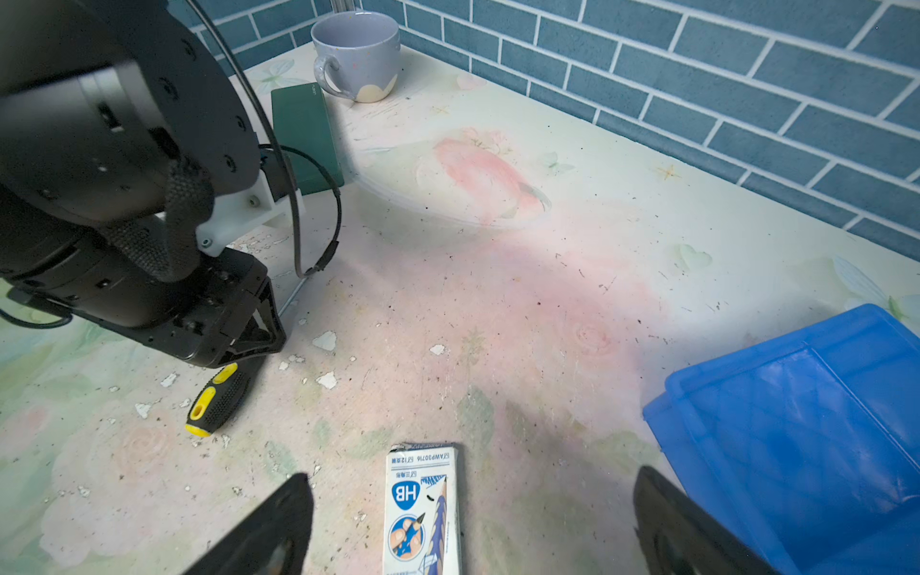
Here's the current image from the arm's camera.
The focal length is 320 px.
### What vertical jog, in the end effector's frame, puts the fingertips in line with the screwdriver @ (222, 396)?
84 millimetres down

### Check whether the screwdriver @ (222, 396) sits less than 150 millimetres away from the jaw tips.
no

